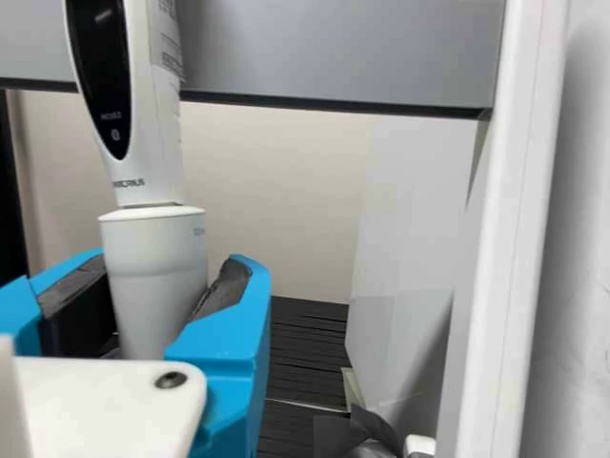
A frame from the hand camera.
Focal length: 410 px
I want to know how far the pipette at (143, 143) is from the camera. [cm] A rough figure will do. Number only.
11

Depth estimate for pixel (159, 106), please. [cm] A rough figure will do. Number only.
11

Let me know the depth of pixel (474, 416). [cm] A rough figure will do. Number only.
15

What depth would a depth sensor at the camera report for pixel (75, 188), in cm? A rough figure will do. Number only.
87

